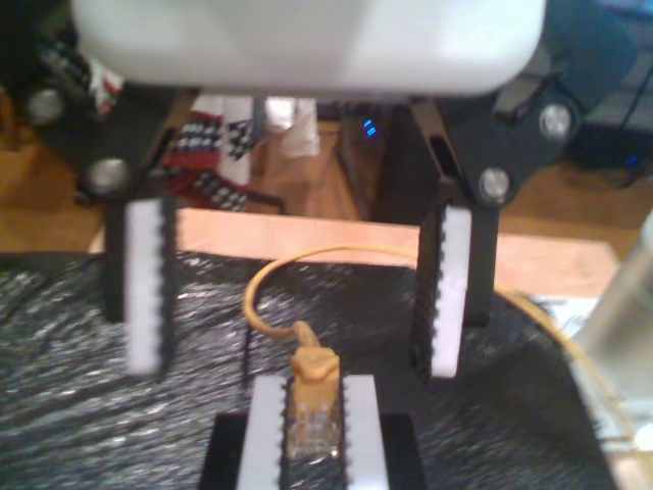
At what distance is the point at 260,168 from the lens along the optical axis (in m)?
2.028

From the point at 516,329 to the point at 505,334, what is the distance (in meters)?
0.014

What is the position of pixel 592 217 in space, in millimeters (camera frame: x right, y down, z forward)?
(937, -112, 2222)

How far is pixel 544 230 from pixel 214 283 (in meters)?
1.805

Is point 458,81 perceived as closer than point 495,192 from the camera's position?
Yes

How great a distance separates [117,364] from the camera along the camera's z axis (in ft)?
1.455

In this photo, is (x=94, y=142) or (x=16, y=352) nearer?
(x=94, y=142)

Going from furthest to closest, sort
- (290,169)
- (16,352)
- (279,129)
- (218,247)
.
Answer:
(290,169) → (279,129) → (218,247) → (16,352)

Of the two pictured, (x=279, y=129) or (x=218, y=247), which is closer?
(x=218, y=247)

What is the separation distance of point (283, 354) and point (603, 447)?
246mm

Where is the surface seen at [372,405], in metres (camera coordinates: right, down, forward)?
(0.009, 0.030, 0.119)

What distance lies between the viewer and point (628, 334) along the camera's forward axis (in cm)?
55.5

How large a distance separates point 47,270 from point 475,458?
35.4 centimetres

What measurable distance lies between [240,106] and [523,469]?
2.879 feet

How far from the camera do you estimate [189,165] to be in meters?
1.185

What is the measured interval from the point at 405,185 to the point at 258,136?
2.053ft

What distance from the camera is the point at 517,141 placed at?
0.136m

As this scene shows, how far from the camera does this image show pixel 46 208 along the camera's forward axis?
1758mm

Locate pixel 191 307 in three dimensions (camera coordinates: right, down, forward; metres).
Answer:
(-0.108, 0.046, 0.491)

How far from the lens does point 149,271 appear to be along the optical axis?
0.141 meters

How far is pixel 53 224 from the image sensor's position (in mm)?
1717

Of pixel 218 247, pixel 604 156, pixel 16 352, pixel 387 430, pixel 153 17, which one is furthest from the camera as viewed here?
pixel 604 156

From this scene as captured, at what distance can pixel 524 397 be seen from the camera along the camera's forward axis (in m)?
0.481
